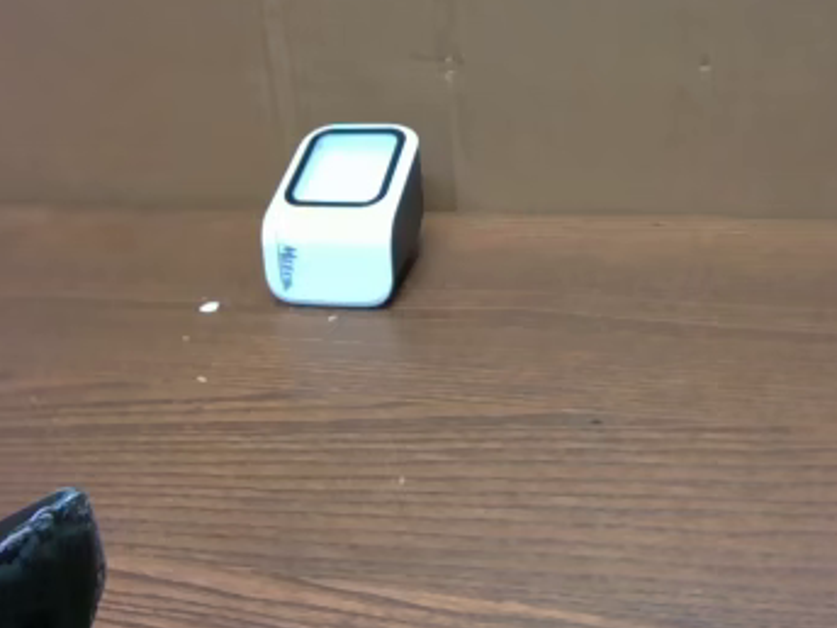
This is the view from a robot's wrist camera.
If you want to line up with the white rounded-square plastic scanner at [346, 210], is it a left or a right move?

That's left.

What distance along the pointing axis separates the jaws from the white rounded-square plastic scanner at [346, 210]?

Something like 411 millimetres.

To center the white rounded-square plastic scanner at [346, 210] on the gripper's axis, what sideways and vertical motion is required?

Move the gripper 89 millimetres to the left and 124 millimetres down.

